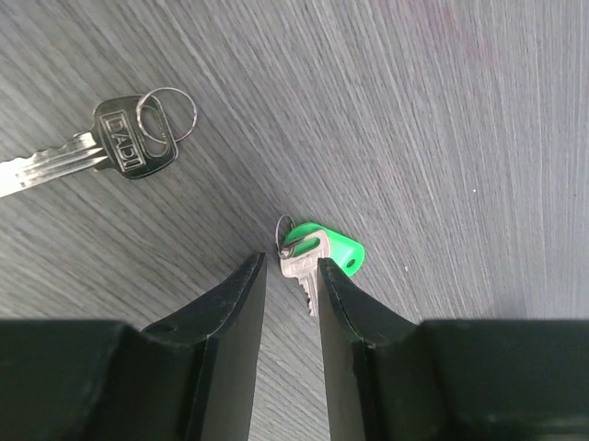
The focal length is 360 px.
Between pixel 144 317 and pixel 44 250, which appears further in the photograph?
pixel 144 317

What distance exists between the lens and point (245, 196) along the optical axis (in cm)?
13.8

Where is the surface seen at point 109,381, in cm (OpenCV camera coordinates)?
(-1.8, 1.5, 3.4)

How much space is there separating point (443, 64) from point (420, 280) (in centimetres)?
12.4

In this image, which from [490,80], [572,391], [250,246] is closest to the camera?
[572,391]

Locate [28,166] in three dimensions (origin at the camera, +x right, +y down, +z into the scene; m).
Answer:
(-0.074, -0.015, 0.099)

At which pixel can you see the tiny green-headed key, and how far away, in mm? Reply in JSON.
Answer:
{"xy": [322, 250], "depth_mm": 162}

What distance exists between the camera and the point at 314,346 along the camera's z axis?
19.3cm

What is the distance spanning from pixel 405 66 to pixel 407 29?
0.014 metres

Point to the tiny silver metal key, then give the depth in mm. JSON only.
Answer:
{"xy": [129, 147], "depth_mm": 110}

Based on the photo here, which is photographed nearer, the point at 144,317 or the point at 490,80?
the point at 144,317

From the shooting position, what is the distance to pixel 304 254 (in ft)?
0.522

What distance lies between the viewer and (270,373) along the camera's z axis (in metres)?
0.182

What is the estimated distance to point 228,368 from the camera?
0.240ft

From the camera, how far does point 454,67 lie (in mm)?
172

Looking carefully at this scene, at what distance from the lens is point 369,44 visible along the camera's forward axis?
14.3cm

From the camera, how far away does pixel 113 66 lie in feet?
0.332

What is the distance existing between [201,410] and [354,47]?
0.436 ft

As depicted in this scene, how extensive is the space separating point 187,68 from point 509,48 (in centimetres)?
17.1
